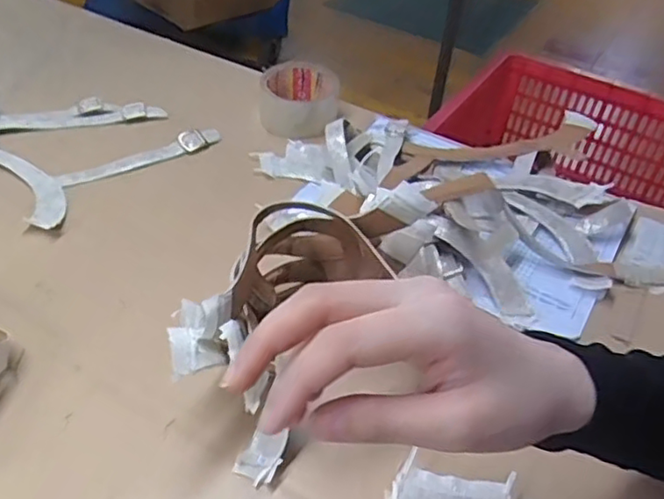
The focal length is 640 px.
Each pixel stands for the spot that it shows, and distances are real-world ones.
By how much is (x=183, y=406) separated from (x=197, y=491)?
0.066m

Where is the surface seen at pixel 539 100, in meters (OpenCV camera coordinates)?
(0.360, -0.259, 1.105)

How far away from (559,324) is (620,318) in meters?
0.066

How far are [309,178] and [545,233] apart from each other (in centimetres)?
24.3

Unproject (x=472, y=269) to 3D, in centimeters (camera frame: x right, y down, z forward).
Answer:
(12.6, 1.8, 57.0)

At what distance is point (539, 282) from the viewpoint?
571 mm

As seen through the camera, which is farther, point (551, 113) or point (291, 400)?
point (551, 113)

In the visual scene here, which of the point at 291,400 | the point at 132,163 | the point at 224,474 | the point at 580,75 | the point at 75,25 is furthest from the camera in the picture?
the point at 580,75

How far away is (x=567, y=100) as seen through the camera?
1071mm

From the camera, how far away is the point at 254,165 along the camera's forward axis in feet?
2.233

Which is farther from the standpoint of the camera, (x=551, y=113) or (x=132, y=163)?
(x=551, y=113)

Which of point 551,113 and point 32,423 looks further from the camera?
point 551,113

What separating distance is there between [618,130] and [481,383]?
3.095ft

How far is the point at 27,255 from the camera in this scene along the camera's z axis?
1.834 ft

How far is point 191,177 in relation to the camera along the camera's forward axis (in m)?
0.677

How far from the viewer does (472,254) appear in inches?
21.84

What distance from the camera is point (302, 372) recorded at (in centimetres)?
22.9

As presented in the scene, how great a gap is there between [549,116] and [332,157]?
624mm

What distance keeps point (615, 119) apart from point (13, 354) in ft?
3.111

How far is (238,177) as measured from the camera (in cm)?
67.8

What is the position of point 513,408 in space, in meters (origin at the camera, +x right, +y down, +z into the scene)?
(0.070, 0.061, 0.247)

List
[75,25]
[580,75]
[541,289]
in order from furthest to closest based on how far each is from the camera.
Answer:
[580,75] → [75,25] → [541,289]

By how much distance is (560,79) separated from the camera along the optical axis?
1059 millimetres
